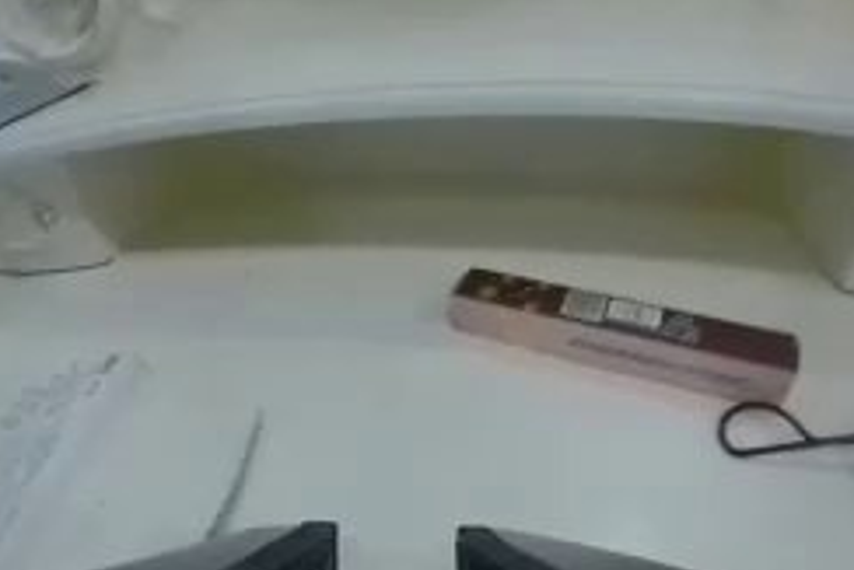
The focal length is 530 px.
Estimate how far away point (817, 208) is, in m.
0.219
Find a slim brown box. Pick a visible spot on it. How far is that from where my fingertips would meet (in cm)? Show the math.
Where the fingertips would meet: pixel (376, 511), depth ≈ 10.7 cm
Slim brown box: pixel (624, 326), depth ≈ 17.7 cm
Forward = object depth − fingertip depth = 17.7 − 10.7 = 7.0 cm
Right of the fingertips ≈ 8.3 cm
Down from the fingertips ≈ -3.1 cm
Total distance = √(forward² + right² + down²) = √(7.0² + 8.3² + (-3.1)²) = 11.3 cm
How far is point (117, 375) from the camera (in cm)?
19.8
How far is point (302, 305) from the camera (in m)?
0.239
